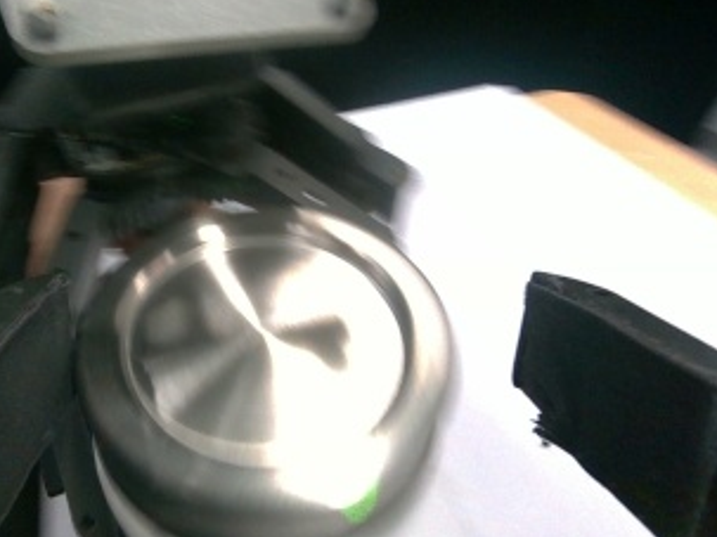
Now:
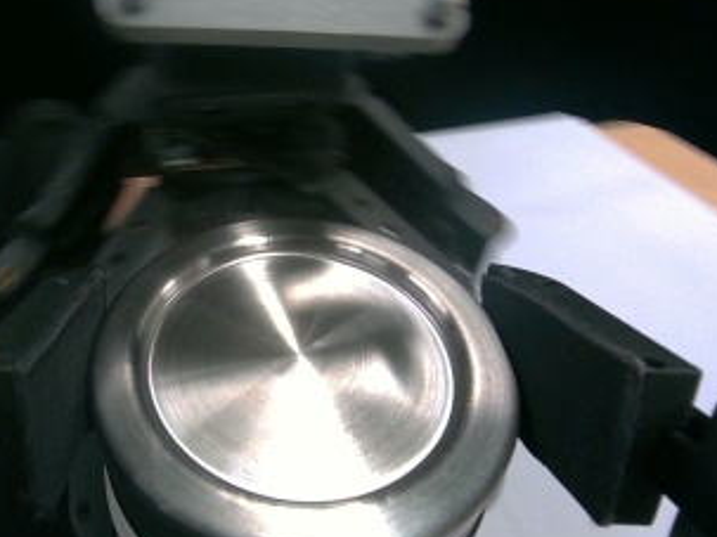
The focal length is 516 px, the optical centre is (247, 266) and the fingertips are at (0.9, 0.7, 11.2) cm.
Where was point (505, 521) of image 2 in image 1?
[438, 483]
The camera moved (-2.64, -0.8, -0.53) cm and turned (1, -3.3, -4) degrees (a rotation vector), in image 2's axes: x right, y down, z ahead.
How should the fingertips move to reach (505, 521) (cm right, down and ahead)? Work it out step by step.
In image 1: (438, 483)
Lens distortion: small
Corrected for the turn = (438, 483) rotated by (-1, 3.3, 4) degrees = (458, 513)
Shift in x = 458 - 505 = -47 px
Pixels from centre = 458 - 247 = 211 px
Depth = (focal length · move right - pixels from centre · move ahead) / shift = (516 · (-2.64) - 211 · (-0.53)) / (-47) = (-1362.24 - (-111.83)) / (-47) = -1250.41 / (-47) = 26.6 cm
Right of the camera ≈ 13.4 cm
Down from the camera ≈ 13.3 cm
Offset = (right, down, depth) - fingertips = (13.4, 13.3, 26.6) - (0.9, 0.7, 11.2) = (12.5, 12.6, 15.4) cm
Would closing now pinch that exact spot? no
